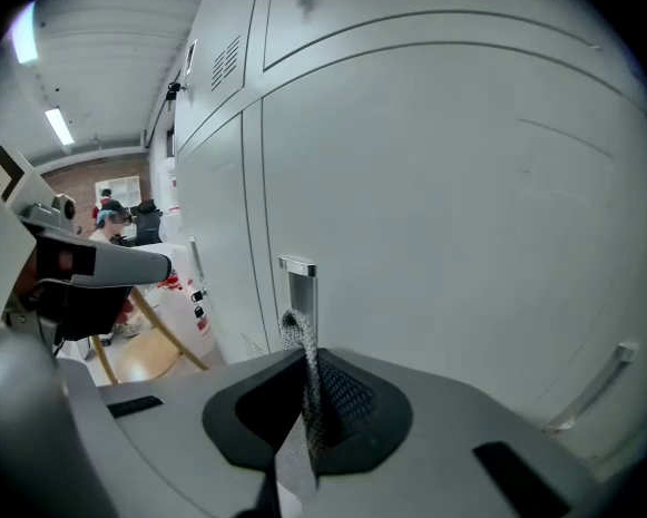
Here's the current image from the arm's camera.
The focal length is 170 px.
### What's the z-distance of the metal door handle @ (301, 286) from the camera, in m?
About 0.15 m.

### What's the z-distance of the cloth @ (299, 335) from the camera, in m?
About 0.11 m.

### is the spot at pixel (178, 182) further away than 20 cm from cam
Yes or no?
Yes.

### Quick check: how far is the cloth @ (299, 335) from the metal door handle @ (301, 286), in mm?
About 47 mm.

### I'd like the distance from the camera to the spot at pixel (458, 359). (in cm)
About 9 cm.

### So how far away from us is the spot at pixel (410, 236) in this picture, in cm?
About 9 cm.

